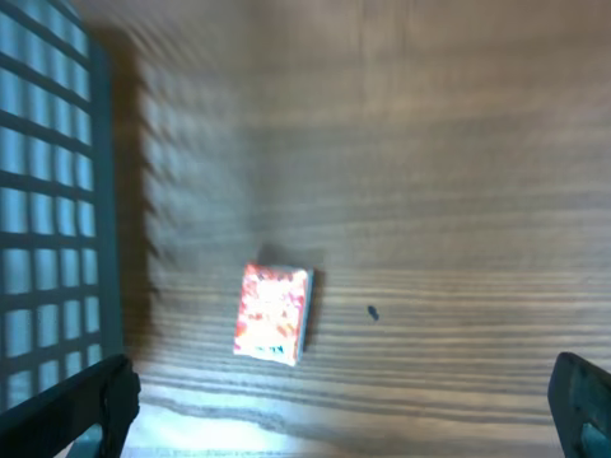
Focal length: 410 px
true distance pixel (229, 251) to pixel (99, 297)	10.4 cm.
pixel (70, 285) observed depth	30.2 cm.
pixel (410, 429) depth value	31.9 cm.
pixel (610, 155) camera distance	29.5 cm.
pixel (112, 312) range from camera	35.9 cm.
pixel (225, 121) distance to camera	36.7 cm.
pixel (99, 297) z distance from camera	33.7 cm.
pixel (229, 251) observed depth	36.0 cm.
